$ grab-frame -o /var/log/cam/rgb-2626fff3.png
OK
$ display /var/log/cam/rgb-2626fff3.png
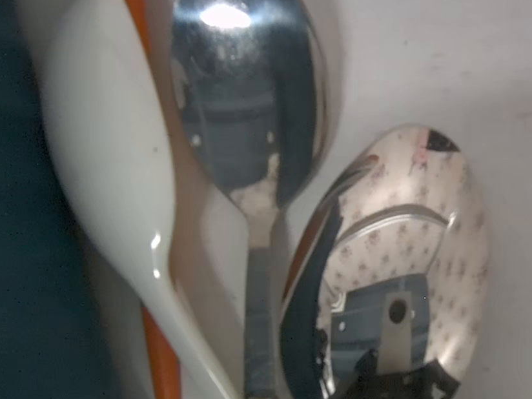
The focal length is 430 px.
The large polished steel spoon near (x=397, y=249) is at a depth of 8.6 centimeters.
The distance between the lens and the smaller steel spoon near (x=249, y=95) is 9.8 centimeters.
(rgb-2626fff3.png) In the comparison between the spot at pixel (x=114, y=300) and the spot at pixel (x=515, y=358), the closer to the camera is the spot at pixel (x=515, y=358).
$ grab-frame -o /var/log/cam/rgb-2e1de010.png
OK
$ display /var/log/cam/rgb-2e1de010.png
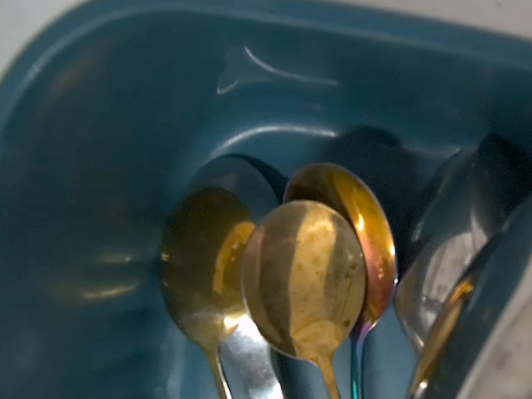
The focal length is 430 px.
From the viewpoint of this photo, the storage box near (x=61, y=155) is 13.5 centimeters away.
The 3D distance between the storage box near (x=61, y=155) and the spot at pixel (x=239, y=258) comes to 5.2 centimeters.
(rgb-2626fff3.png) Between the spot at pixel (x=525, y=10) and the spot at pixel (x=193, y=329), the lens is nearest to the spot at pixel (x=525, y=10).
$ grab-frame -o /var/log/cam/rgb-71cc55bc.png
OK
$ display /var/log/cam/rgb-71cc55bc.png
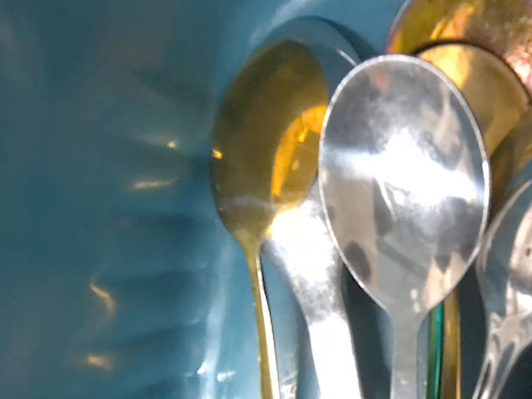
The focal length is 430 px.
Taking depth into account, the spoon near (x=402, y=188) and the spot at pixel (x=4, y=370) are 9.0 centimeters apart.
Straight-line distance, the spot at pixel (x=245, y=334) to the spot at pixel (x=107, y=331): 3.4 centimeters.
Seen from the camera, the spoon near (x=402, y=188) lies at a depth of 8.2 centimeters.
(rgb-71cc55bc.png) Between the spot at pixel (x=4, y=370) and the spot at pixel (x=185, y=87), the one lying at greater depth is the spot at pixel (x=185, y=87).
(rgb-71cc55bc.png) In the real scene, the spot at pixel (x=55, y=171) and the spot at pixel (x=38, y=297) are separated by 2.6 centimeters, point to point.
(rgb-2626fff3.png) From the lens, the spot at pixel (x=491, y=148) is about 8.9 centimeters away.
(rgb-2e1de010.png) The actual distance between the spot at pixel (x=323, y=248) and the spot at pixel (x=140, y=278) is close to 6.9 centimeters.
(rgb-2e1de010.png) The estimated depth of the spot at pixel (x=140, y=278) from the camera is 16.5 centimeters.
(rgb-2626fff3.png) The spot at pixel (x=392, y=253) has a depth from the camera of 8.6 centimeters.
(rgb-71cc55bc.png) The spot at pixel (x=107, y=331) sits 12.4 centimeters from the camera.
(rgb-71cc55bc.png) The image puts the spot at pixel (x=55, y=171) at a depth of 11.0 centimeters.
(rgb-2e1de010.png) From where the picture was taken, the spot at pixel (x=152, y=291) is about 17.1 centimeters away.
